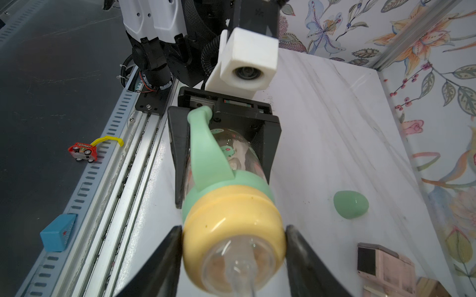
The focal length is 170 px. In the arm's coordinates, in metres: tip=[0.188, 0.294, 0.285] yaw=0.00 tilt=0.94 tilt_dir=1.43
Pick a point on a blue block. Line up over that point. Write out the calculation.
Blue block: pixel (55, 234)
Where the gripper would land: (233, 237)
Error right in the image ≈ -0.250 m
Error up in the image ≈ -0.004 m
Image right, in the arm's axes = (cos(yaw), sin(yaw)) = (cos(0.00), sin(0.00)) = (1.000, 0.000)
Image up, in the arm's axes = (-sin(yaw), cos(yaw)) = (0.000, 1.000)
Move = error right · image right + error up · image up = -0.250 · (1.000, 0.000) + (-0.004) · (0.000, 1.000) = (-0.250, -0.004) m
Goal = tip + move = (0.188, 0.294) + (-0.250, -0.004) = (-0.062, 0.290) m
Distance to move = √((-0.250)² + (-0.004)²) = 0.250 m
Lined up before moving (within 0.02 m)? 0.250 ≥ 0.02, so no
